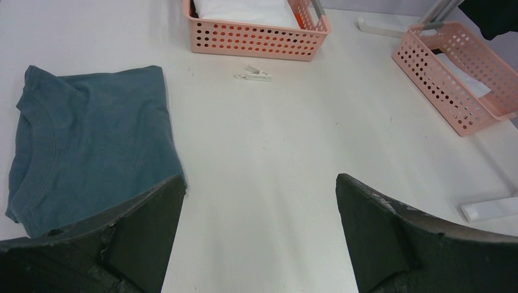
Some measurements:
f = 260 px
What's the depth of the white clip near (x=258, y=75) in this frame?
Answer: About 52.7 cm from the camera.
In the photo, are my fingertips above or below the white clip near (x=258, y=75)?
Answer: The fingertips appear below the white clip near (x=258, y=75) in the photo.
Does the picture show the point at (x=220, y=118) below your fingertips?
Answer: No.
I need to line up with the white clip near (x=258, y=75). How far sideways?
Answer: 0.6 cm left to line up with the white clip near (x=258, y=75).
